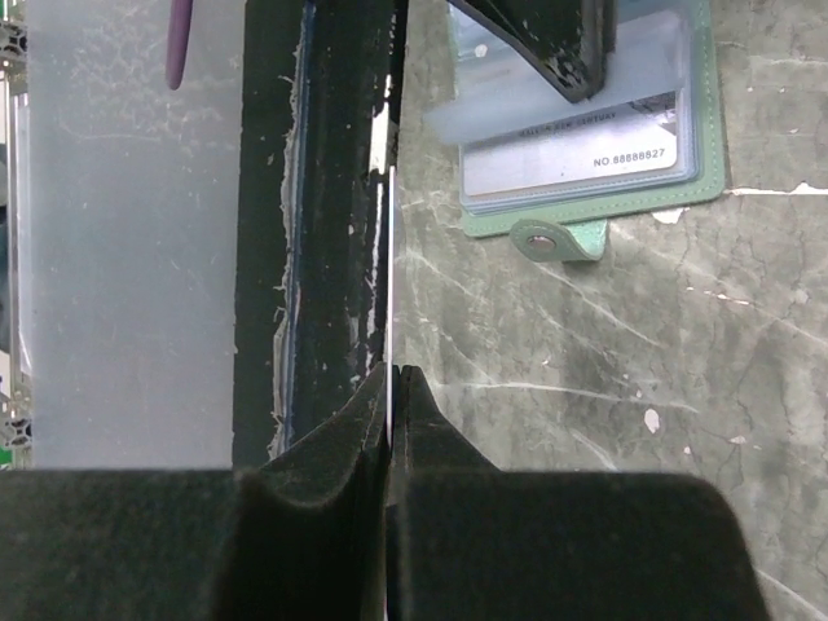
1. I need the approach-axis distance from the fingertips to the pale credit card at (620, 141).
The pale credit card at (620, 141) lies ahead of the gripper tips, along the gripper axis, by 3.8 inches.
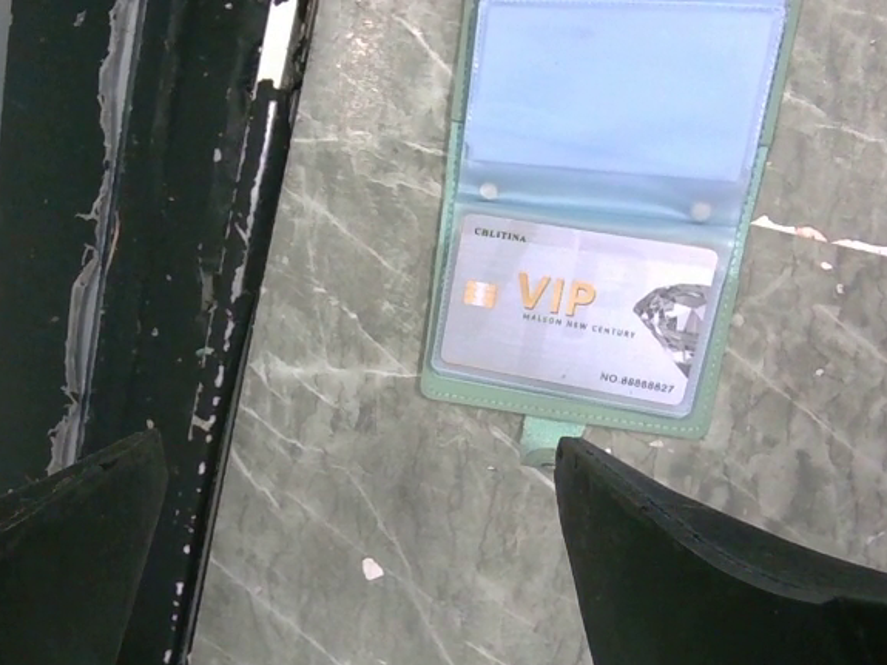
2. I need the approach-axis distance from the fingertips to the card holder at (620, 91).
The card holder at (620, 91) lies ahead of the gripper tips, along the gripper axis, by 5.0 inches.
